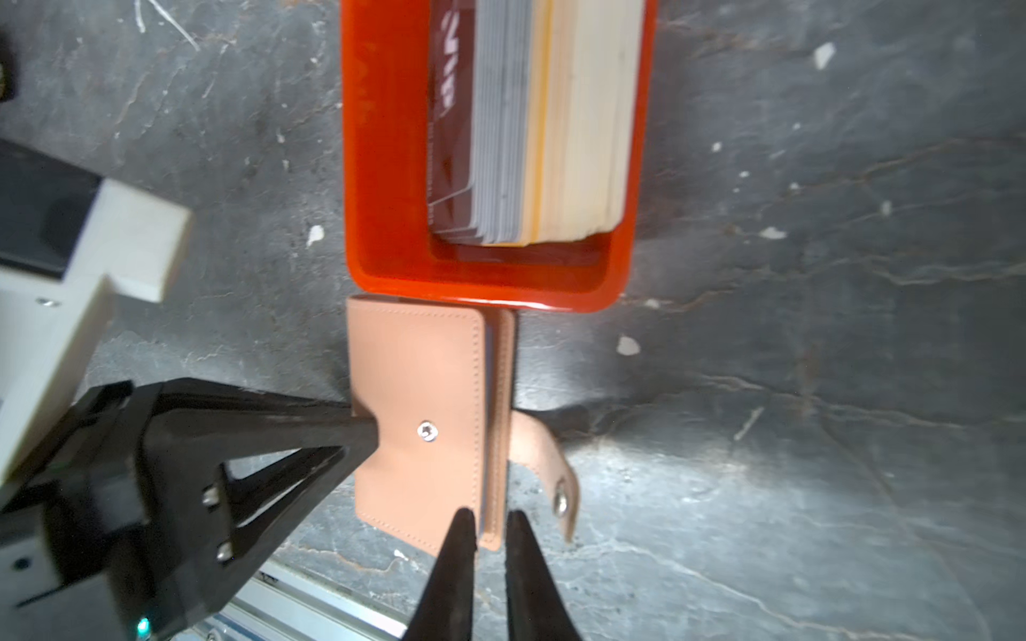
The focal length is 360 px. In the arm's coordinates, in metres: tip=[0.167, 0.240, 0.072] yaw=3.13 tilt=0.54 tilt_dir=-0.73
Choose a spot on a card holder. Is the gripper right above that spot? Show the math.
Card holder: at (429, 354)
Spot straight below the gripper: (546, 434)
Gap right in the image ≈ -0.044 m
Gap up in the image ≈ 0.031 m
Image right, in the arm's axes = (cos(yaw), sin(yaw)) = (cos(3.13), sin(3.13)) = (-1.000, 0.012)
Image up, in the arm's axes = (-sin(yaw), cos(yaw)) = (-0.012, -1.000)
Move = gap right · image right + gap up · image up = -0.044 · (-1.000, 0.012) + 0.031 · (-0.012, -1.000) = (0.044, -0.032) m
Goal = tip + move = (0.167, 0.240) + (0.044, -0.032) = (0.211, 0.208) m
Distance to move = √(0.044² + (-0.032)²) = 0.054 m
Lined up (within 0.02 m)? 0.054 ≥ 0.02, so no
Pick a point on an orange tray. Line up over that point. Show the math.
Orange tray: at (386, 234)
Spot straight below the gripper: (546, 434)
Gap right in the image ≈ -0.057 m
Gap up in the image ≈ 0.076 m
Image right, in the arm's axes = (cos(yaw), sin(yaw)) = (cos(3.13), sin(3.13)) = (-1.000, 0.012)
Image up, in the arm's axes = (-sin(yaw), cos(yaw)) = (-0.012, -1.000)
Move = gap right · image right + gap up · image up = -0.057 · (-1.000, 0.012) + 0.076 · (-0.012, -1.000) = (0.056, -0.077) m
Goal = tip + move = (0.167, 0.240) + (0.056, -0.077) = (0.223, 0.163) m
Distance to move = √(0.056² + (-0.077)²) = 0.095 m
Lined up before the move (within 0.02 m)? 0.095 ≥ 0.02, so no
